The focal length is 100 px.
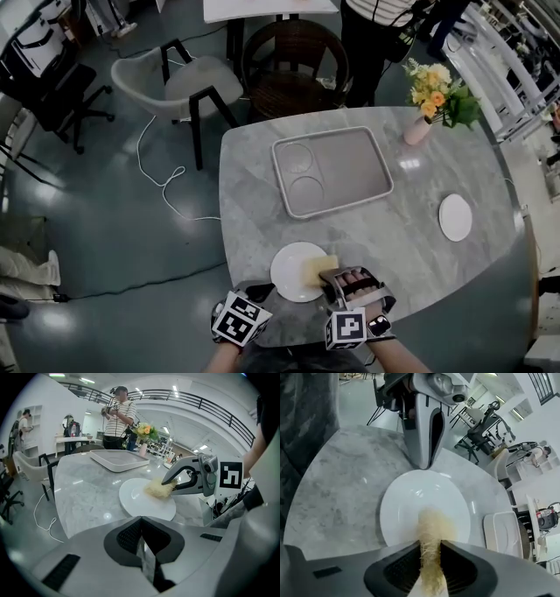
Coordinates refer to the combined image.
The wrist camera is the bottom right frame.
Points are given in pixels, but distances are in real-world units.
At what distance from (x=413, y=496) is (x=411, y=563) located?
8.9cm

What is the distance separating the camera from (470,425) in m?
1.652

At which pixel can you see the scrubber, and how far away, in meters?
[433, 542], 0.096 meters

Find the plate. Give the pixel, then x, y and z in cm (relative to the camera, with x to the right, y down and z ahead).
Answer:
[413, 507], at (-0.9, 3.2, 13.8)

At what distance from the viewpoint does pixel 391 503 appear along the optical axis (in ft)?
0.417

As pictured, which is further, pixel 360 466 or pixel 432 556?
pixel 360 466

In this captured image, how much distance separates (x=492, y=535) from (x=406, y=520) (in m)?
0.181

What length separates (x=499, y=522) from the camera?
0.211 metres

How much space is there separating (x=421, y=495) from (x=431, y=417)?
0.114m

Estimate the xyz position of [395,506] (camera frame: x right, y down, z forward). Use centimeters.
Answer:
(-3.3, 2.8, 12.7)

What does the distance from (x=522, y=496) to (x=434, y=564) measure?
3.490 metres

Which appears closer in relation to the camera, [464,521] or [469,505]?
[464,521]

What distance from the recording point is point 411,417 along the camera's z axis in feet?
0.369

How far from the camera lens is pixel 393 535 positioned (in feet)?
0.356

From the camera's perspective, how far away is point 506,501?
0.318 m

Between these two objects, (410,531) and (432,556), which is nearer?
(432,556)

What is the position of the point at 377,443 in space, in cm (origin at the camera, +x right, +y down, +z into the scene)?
(-7.7, -7.4, 16.6)

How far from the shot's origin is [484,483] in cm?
27.4

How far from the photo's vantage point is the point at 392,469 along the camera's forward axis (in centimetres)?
15.6
